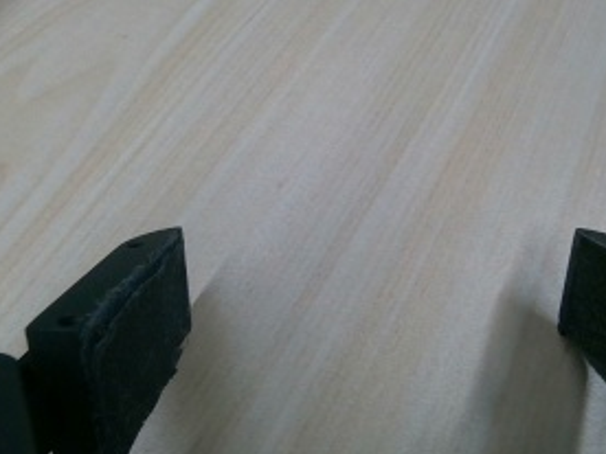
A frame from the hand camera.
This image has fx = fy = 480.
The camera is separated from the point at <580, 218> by 11.4 centimeters.
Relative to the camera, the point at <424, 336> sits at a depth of 10.3 centimeters.
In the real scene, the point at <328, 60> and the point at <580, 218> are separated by 8.3 centimeters, point to point.
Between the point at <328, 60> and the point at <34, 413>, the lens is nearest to the point at <34, 413>.
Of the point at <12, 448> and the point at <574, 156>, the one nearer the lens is the point at <12, 448>.
